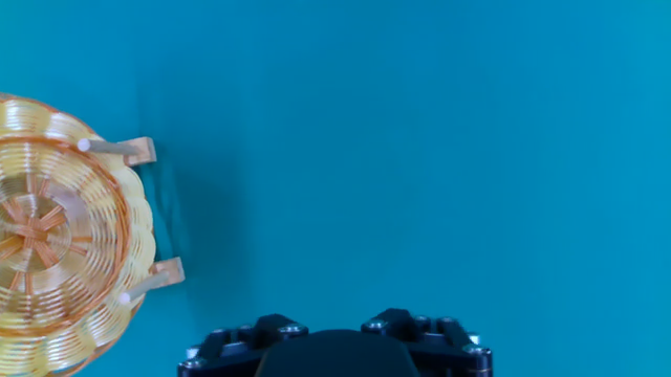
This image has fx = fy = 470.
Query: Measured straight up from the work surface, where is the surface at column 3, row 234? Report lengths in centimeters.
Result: 12.1 cm.
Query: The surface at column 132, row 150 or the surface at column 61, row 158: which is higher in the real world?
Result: The surface at column 61, row 158.
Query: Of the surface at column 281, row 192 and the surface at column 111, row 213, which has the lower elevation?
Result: The surface at column 281, row 192.
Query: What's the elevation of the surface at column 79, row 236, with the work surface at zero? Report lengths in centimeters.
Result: 8.8 cm.
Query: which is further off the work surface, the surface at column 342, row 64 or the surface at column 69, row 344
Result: The surface at column 69, row 344.
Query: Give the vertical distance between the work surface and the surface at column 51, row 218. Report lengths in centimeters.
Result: 9.8 cm.
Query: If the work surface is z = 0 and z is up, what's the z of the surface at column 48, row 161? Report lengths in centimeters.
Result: 9.1 cm.
